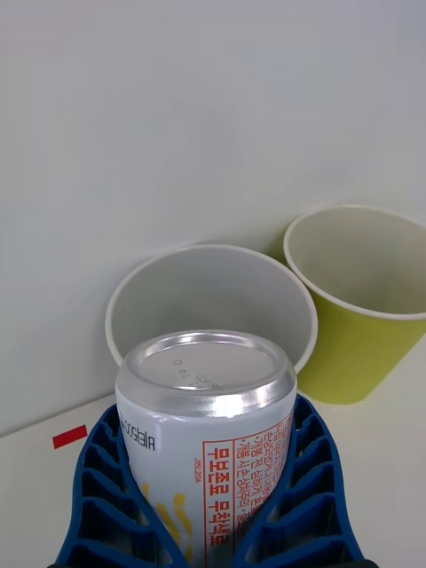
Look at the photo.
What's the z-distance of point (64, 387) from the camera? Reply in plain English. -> Roughly 48.9 cm from the viewpoint.
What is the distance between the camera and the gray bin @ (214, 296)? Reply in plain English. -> 45.2 cm or so.
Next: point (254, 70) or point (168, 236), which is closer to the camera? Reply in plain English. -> It looks like point (254, 70) is nearer.
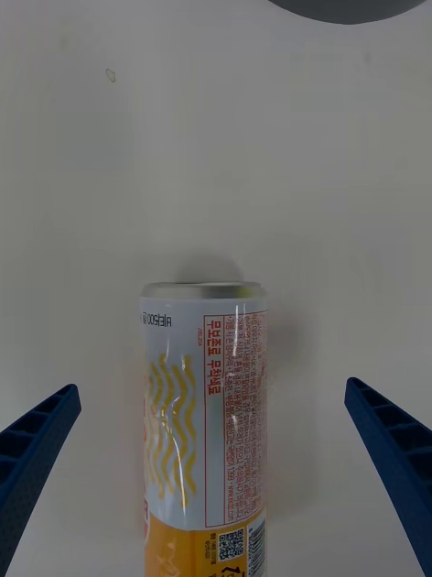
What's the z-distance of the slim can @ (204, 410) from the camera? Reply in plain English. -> Roughly 12.6 cm from the viewpoint.
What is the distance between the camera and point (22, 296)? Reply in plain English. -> 16.7 cm or so.
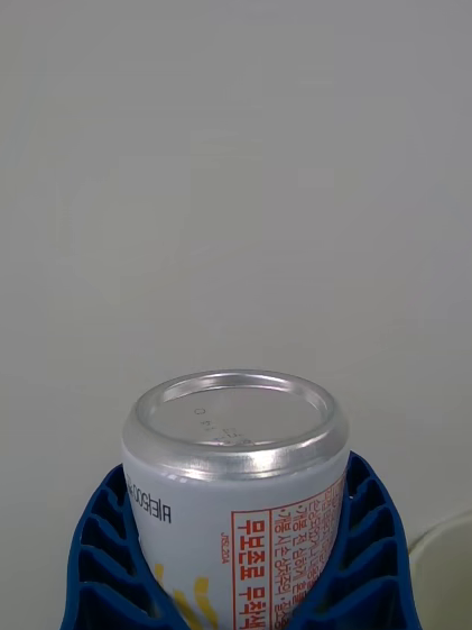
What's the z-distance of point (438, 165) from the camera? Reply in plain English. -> Roughly 24.3 cm from the viewpoint.
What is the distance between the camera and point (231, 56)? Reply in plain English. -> 20.9 cm or so.
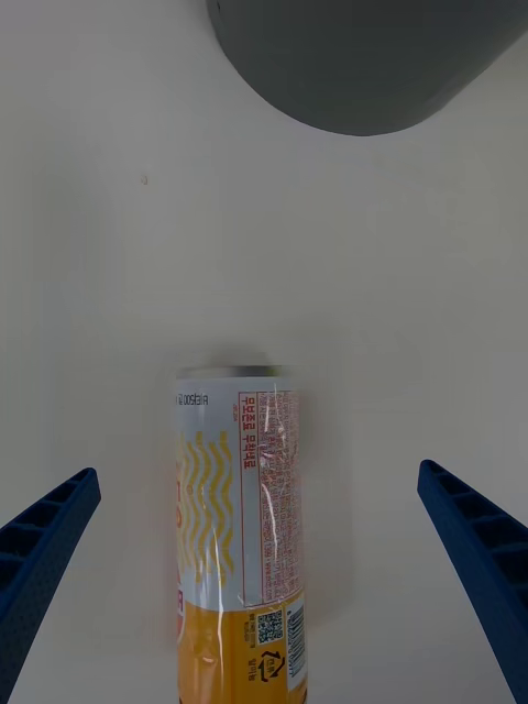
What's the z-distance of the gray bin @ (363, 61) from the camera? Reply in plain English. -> Roughly 17.9 cm from the viewpoint.
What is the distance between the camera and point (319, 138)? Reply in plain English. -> 23.2 cm or so.
